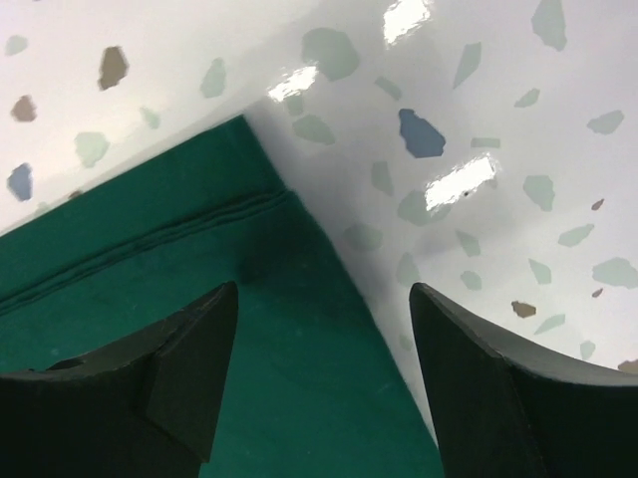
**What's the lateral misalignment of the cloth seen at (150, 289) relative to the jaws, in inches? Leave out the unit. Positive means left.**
3.0

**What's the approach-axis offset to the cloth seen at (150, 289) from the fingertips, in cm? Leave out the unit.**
1.2

